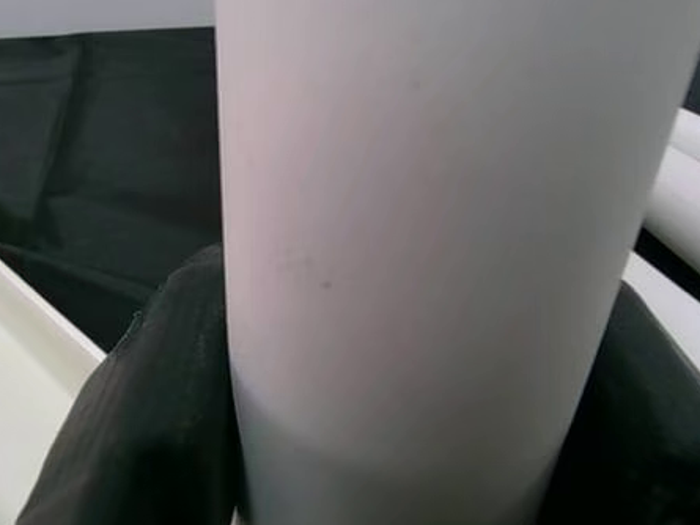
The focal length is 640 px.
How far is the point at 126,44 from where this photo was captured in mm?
464

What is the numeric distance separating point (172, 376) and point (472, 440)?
28mm

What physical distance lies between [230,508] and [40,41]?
478mm

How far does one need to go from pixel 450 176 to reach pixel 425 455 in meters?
0.03

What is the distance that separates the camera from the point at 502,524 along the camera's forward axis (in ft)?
0.21

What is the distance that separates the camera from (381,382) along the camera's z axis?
0.181 feet

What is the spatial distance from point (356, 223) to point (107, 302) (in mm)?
179

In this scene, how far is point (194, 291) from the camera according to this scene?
2.68 inches

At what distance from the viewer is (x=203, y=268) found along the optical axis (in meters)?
0.07

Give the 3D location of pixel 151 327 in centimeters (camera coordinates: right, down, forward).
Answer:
(-2.0, 0.7, 6.5)

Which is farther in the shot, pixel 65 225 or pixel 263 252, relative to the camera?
pixel 65 225

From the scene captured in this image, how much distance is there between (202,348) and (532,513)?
37mm

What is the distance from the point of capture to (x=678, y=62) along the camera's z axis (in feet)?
0.17

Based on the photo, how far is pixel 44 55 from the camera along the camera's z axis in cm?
44.8

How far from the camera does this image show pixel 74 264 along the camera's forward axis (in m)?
0.23

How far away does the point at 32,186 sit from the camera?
0.979 ft

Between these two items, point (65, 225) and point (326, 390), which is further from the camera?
point (65, 225)

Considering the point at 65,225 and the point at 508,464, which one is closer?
the point at 508,464

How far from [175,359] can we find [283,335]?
0.042 ft

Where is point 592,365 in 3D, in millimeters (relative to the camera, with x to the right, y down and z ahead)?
(23, 10, 63)

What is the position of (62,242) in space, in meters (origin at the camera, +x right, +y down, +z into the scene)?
(-0.115, -0.008, 0.248)
